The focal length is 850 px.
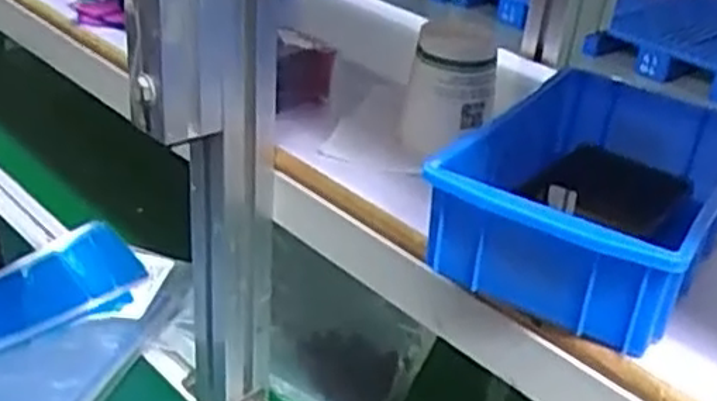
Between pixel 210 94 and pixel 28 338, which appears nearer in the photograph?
pixel 210 94

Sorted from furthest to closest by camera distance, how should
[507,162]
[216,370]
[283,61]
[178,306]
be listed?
[178,306]
[216,370]
[283,61]
[507,162]

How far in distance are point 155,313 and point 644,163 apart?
1.411ft

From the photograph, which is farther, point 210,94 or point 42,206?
point 42,206

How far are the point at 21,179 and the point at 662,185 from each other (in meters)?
0.665

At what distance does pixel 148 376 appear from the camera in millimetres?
687

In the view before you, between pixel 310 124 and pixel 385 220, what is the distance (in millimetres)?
111

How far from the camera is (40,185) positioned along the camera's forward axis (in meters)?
0.910

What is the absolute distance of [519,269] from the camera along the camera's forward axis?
41.1cm

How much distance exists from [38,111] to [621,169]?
0.971 meters

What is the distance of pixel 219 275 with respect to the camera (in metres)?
0.600

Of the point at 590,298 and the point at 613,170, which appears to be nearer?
the point at 590,298

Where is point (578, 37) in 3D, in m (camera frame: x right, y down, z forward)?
(0.195, -0.145, 0.750)

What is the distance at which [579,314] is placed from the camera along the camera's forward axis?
0.401 m

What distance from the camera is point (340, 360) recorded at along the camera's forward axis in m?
0.692

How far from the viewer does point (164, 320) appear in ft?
2.425

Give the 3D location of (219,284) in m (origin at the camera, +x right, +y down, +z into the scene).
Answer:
(-0.098, 0.060, 0.608)

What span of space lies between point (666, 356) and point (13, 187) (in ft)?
2.312

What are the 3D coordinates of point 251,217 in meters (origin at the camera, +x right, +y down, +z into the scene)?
(-0.073, 0.012, 0.590)

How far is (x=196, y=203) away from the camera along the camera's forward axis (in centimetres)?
57.3

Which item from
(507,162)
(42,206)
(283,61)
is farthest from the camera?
(42,206)

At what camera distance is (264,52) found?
22.77 inches

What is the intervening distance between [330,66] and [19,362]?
1.133 ft
